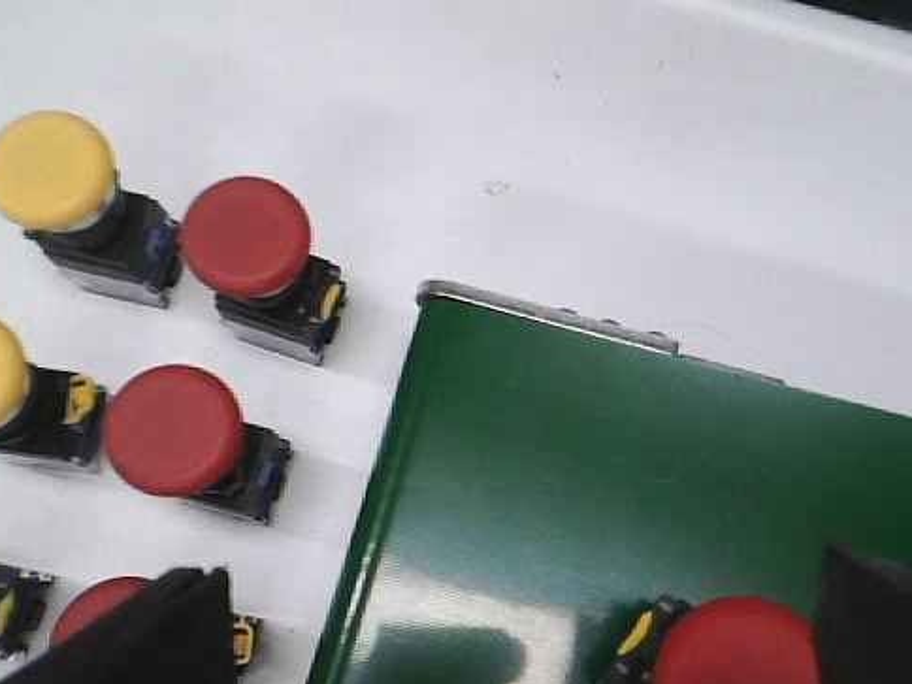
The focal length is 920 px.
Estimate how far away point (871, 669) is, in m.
0.102
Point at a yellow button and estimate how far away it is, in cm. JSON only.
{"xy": [49, 164], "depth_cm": 27.3}
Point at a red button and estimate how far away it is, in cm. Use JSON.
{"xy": [245, 230], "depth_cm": 27.1}
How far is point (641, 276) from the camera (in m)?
0.355
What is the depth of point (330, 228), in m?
0.353
